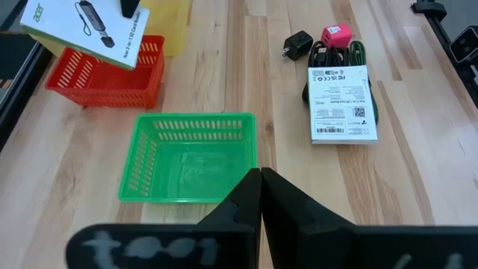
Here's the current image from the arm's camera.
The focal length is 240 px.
Q: If one arm comes in from the left edge of the photo and another from the right, which arm is nearer to the red basket at 122,90, left or right?
A: right B: left
A: B
Q: The red basket at 122,90 gets reached by a sideways scan starting at the image centre if the scan goes which way, right or left?
A: right B: left
A: B
